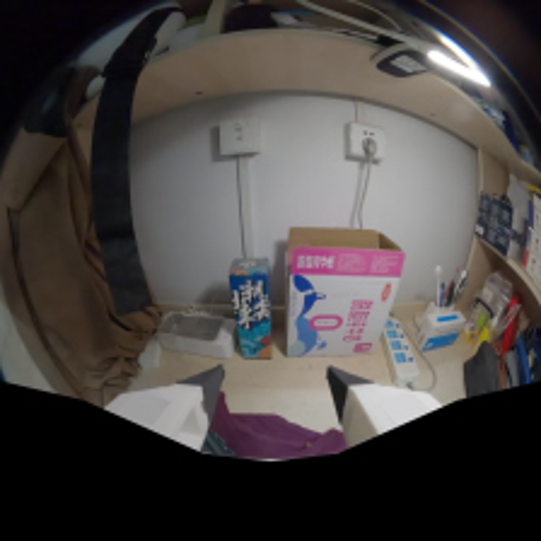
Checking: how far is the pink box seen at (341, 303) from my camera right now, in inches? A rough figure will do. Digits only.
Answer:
15
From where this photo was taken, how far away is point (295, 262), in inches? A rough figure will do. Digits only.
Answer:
14
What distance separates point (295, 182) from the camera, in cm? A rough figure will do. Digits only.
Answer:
47
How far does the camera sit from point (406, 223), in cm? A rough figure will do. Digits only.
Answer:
49
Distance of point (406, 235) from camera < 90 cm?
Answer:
yes
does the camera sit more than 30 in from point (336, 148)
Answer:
no
